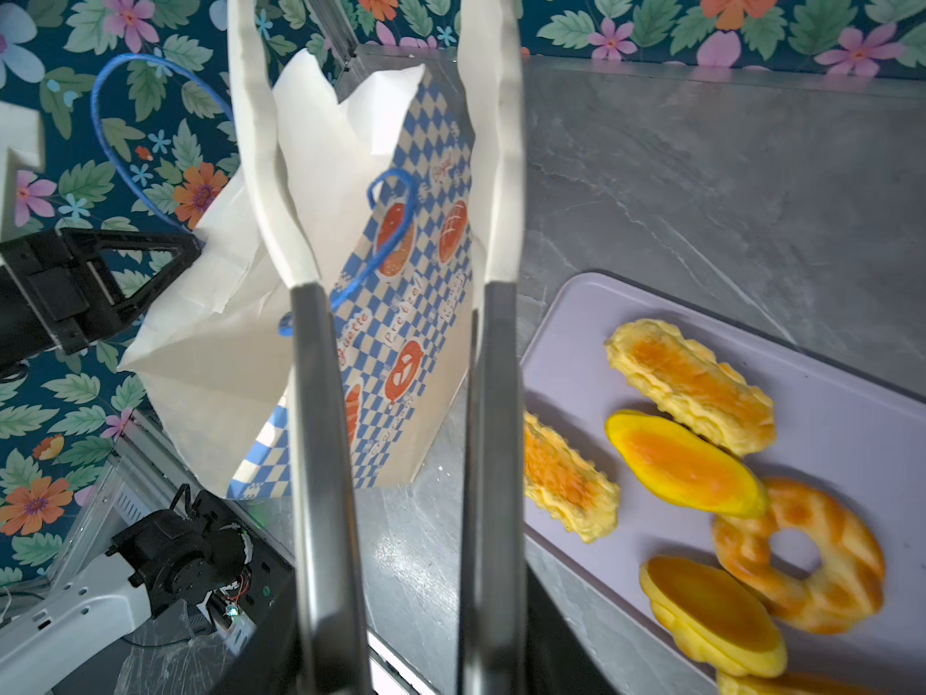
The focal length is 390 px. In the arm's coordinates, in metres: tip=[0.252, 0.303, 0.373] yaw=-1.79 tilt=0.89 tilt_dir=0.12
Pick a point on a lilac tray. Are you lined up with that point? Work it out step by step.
Lilac tray: at (856, 445)
Going straight down, the gripper lands at: (537, 507)
Error right in the image ~ 0.263 m
Error up in the image ~ 0.044 m
Image right, in the arm's axes = (cos(yaw), sin(yaw)) = (cos(-1.79), sin(-1.79)) = (-0.217, -0.976)
Image up, in the arm's axes = (-sin(yaw), cos(yaw)) = (0.976, -0.217)
Move = error right * image right + error up * image up = 0.263 * (-0.217, -0.976) + 0.044 * (0.976, -0.217) = (-0.014, -0.266) m
New position = tip + move = (0.252, 0.303) + (-0.014, -0.266) = (0.238, 0.037) m
Distance to move = sqrt((-0.014)**2 + (-0.266)**2) = 0.266 m
Lined up (within 0.02 m)? 0.266 >= 0.02, so no
